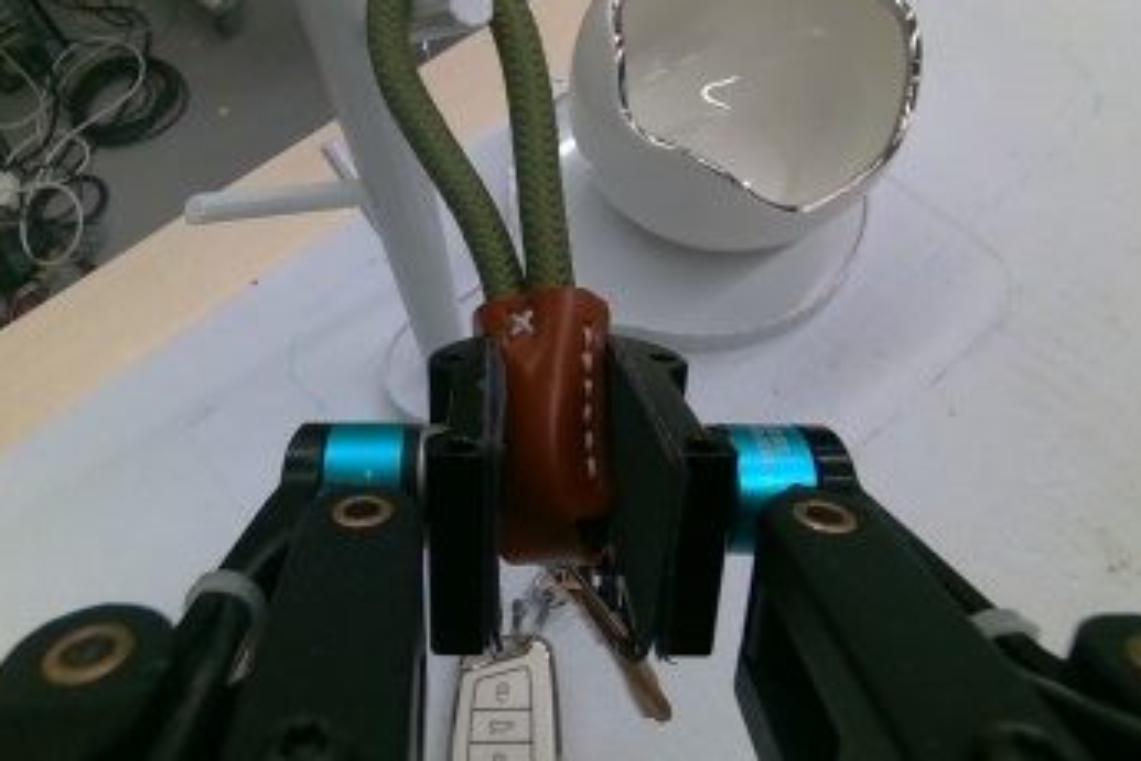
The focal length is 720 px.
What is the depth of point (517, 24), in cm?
10.6
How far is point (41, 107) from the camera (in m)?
1.355
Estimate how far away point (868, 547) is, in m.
0.068
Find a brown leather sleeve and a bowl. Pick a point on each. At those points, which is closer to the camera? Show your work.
Brown leather sleeve: at (547, 322), depth ≈ 10.2 cm
Bowl: at (749, 64), depth ≈ 32.1 cm
Compare the depths: 10.2 < 32.1
Closer to the camera: brown leather sleeve
